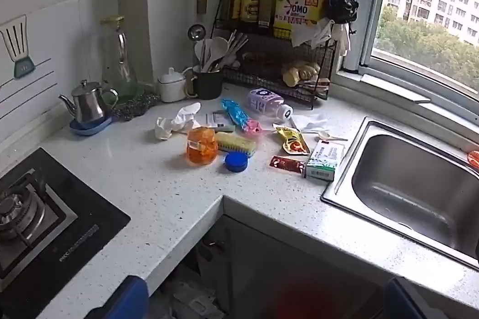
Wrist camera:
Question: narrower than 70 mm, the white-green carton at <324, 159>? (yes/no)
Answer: yes

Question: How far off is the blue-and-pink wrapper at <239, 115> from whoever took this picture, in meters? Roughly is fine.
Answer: 0.65

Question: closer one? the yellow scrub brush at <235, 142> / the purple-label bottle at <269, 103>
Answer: yellow scrub brush

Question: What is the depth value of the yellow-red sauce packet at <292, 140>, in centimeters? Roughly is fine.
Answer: 61

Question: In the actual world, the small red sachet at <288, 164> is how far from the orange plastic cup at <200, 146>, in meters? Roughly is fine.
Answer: 0.18

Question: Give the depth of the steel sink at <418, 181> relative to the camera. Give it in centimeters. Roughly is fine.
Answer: 74

